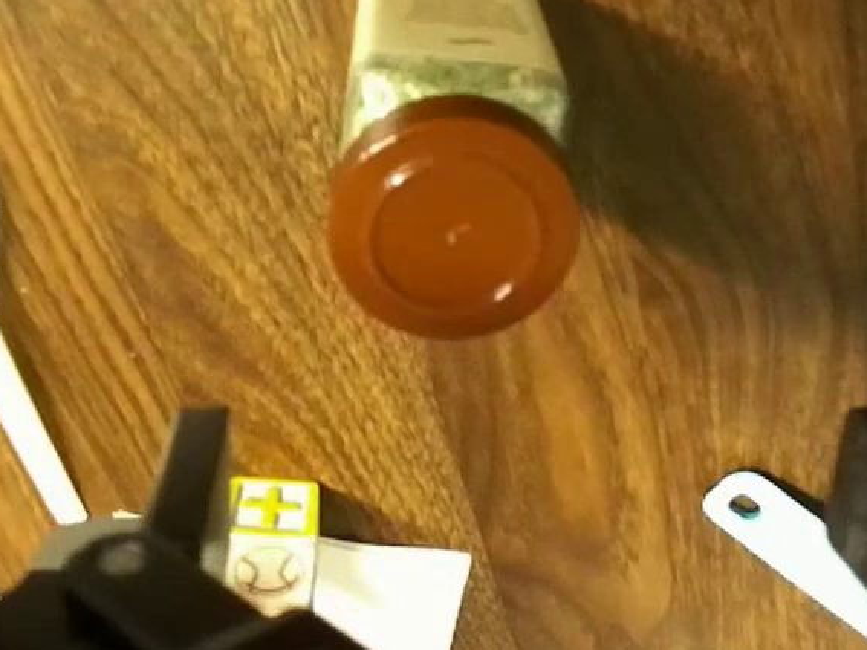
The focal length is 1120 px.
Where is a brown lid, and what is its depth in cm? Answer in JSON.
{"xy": [456, 217], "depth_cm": 19.1}
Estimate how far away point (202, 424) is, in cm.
14.9
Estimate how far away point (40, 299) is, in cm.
33.9
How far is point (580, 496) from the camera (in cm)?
37.0
